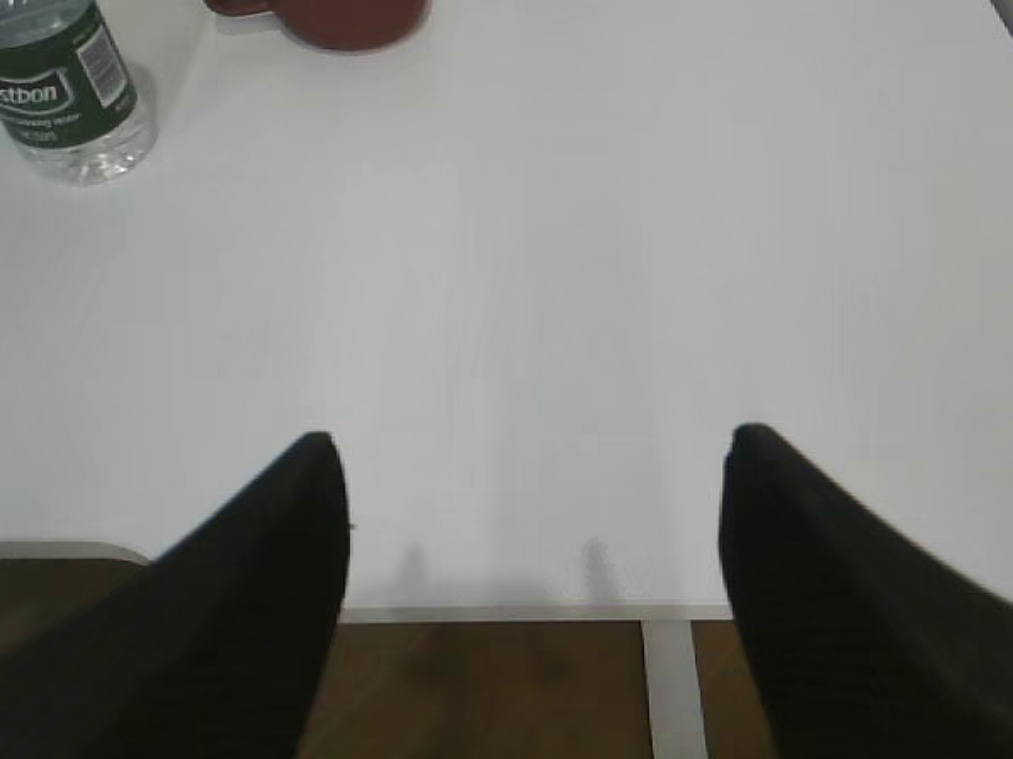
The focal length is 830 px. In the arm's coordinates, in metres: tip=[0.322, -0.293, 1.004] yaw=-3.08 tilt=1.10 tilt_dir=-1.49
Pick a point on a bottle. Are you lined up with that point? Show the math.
Bottle: at (73, 112)
Spot straight below the gripper: (561, 749)
Error right in the image ≈ -0.191 m
Error up in the image ≈ 0.231 m
Image right, in the arm's axes = (cos(yaw), sin(yaw)) = (cos(-3.08), sin(-3.08)) = (-0.998, -0.062)
Image up, in the arm's axes = (-sin(yaw), cos(yaw)) = (0.062, -0.998)
Move = error right · image right + error up · image up = -0.191 · (-0.998, -0.062) + 0.231 · (0.062, -0.998) = (0.205, -0.219) m
Target = tip + move = (0.322, -0.293) + (0.205, -0.219) = (0.527, -0.512) m
Distance to move = √(0.205² + (-0.219)²) = 0.300 m
Lined up (within 0.02 m)? 0.300 ≥ 0.02, so no
